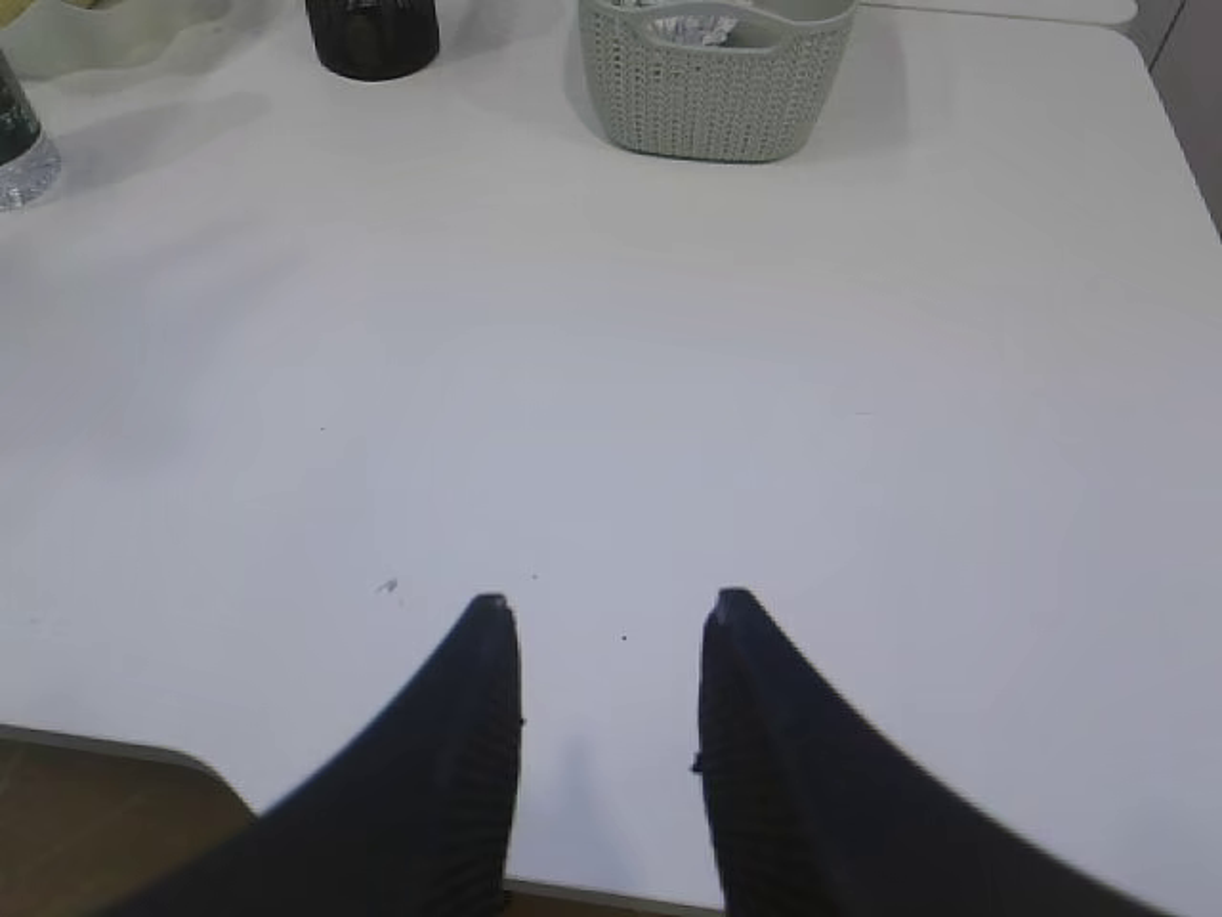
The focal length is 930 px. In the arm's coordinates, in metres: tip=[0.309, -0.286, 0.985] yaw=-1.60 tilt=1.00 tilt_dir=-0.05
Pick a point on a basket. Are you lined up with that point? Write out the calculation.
Basket: pixel (715, 86)
Where the gripper would land, going straight down: (579, 865)
Error right in the image ≈ 0.071 m
Error up in the image ≈ 0.370 m
Image right, in the arm's axes = (cos(yaw), sin(yaw)) = (cos(-1.60), sin(-1.60)) = (-0.029, -1.000)
Image up, in the arm's axes = (-sin(yaw), cos(yaw)) = (1.000, -0.029)
Move = error right × image right + error up × image up = 0.071 × (-0.029, -1.000) + 0.370 × (1.000, -0.029) = (0.368, -0.082) m
New position = tip + move = (0.309, -0.286) + (0.368, -0.082) = (0.677, -0.368) m
Distance to move = √(0.368² + (-0.082)²) = 0.377 m
Lined up (within 0.02 m)? 0.377 ≥ 0.02, so no
